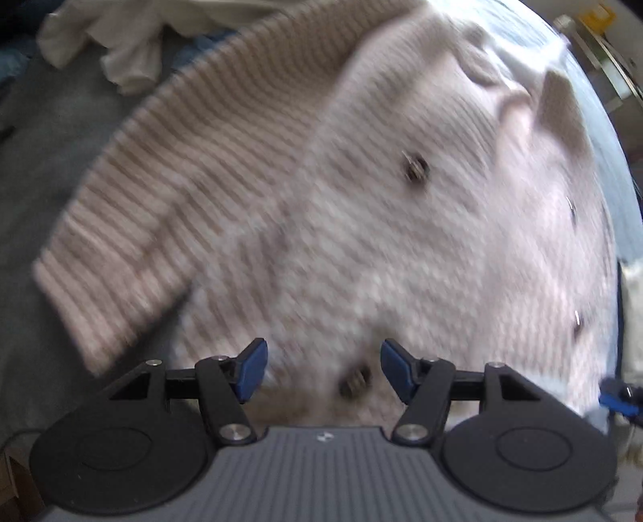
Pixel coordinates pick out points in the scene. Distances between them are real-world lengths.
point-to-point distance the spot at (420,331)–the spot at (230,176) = 18.1 centimeters
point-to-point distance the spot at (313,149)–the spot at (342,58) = 13.1 centimeters
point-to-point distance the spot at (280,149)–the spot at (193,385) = 18.9 centimeters
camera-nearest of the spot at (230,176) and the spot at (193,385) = the spot at (193,385)
